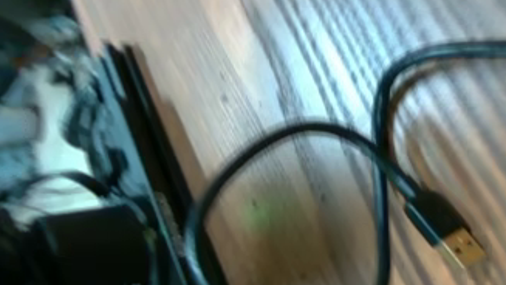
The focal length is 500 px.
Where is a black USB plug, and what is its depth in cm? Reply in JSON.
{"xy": [434, 216], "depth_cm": 18.5}
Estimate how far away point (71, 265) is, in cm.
24.9
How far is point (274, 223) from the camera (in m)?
0.26
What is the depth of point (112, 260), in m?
0.27
